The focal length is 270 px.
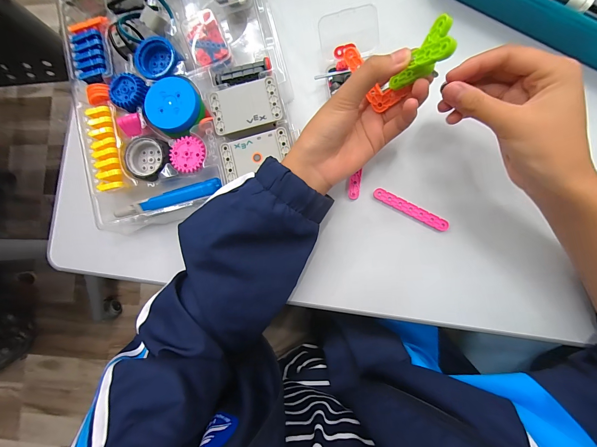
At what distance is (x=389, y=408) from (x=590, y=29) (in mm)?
398

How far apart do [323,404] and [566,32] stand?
442 mm

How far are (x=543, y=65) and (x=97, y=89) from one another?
44.2 cm

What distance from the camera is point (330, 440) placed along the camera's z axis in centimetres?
21.3

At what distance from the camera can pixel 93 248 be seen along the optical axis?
345 mm

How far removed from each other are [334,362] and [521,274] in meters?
0.234

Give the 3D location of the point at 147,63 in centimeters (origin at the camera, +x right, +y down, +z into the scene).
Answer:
(-17.8, -18.9, 32.3)

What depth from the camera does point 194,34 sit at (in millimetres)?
317

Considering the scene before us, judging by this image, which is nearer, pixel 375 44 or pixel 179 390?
pixel 179 390

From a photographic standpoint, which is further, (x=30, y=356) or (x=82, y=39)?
(x=30, y=356)

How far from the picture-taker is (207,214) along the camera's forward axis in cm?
26.9

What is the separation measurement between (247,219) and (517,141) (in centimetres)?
22.8

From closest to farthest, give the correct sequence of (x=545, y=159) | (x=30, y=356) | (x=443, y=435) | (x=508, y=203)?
(x=443, y=435) < (x=545, y=159) < (x=508, y=203) < (x=30, y=356)

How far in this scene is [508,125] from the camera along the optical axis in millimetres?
218

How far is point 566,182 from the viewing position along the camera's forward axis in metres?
0.210

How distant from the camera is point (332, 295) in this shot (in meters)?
0.311

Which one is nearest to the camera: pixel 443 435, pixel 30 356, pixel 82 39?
pixel 443 435

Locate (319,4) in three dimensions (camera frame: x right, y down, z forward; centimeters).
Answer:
(2.7, -27.3, 33.9)

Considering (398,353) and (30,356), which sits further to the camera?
(30,356)

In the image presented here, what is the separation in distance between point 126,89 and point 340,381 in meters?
0.429

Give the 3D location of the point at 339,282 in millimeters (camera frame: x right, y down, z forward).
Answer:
(47, 67, 312)

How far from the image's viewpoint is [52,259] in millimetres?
347

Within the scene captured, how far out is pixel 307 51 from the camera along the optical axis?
338 millimetres
